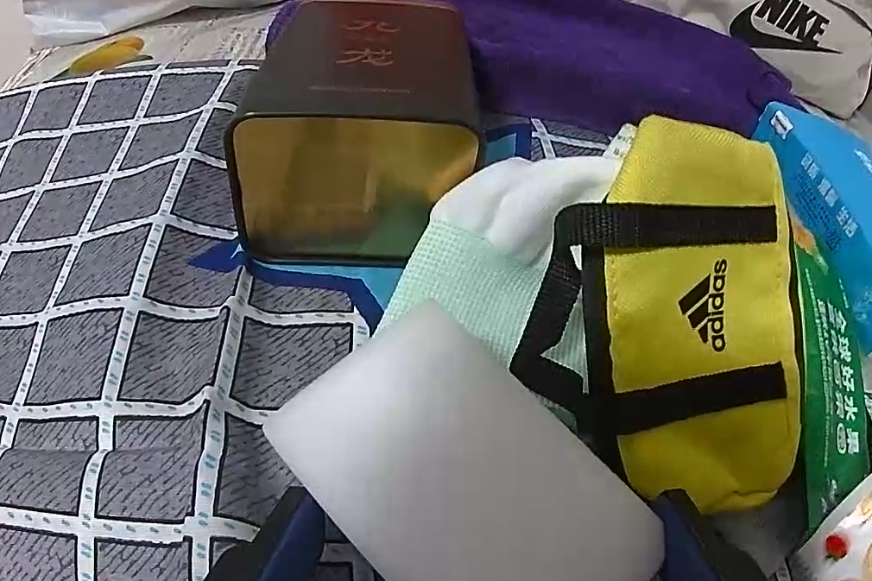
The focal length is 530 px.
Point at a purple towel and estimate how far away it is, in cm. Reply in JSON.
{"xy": [569, 59], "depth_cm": 24.1}
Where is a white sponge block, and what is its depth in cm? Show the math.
Position in the image: (487, 514)
Edges: (385, 578), (548, 412)
Apparent size = sqrt((548 - 385)^2 + (578 - 412)^2) = 233 px
True size: about 4.7 cm
Distance = focal length * true size / apparent size = 530 * 4.7 / 233 = 10.7 cm
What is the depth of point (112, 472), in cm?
11.6
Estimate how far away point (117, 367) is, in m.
0.136
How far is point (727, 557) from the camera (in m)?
0.086
